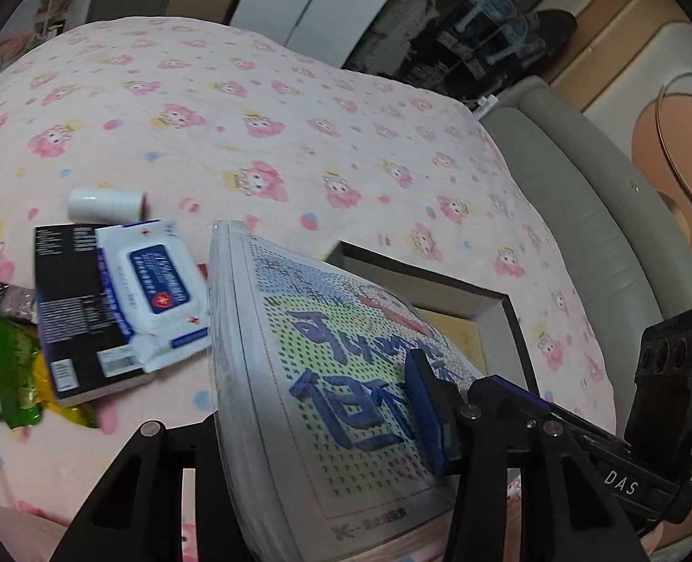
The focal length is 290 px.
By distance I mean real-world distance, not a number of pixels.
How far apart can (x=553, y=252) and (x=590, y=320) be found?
0.233 metres

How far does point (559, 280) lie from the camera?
0.620 metres

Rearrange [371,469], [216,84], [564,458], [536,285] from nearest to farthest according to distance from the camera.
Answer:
[564,458] → [371,469] → [216,84] → [536,285]

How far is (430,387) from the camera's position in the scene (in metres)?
0.089

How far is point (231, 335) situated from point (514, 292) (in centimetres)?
58.5

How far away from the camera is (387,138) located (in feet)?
2.305

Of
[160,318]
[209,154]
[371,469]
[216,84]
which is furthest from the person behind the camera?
[216,84]

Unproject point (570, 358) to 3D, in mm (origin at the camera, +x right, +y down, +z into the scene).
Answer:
(477, 163, 457)

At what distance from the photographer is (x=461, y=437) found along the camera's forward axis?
6.8cm

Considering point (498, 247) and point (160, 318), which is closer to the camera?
point (160, 318)

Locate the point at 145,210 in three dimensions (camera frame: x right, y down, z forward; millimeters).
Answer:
(-237, -84, 272)

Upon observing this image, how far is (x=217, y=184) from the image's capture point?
341 mm

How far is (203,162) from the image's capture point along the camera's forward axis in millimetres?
344

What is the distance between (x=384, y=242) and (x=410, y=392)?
0.380m

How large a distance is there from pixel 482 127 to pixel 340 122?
0.814 meters

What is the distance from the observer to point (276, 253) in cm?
13.7

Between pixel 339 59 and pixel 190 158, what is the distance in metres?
1.595

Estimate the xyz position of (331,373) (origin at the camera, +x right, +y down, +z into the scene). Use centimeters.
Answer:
(-0.5, 3.1, 9.2)

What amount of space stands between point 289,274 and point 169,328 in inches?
6.28

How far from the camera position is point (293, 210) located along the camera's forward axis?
1.278 ft

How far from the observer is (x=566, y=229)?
712 mm

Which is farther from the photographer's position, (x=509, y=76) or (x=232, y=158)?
(x=509, y=76)

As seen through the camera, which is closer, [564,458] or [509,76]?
[564,458]
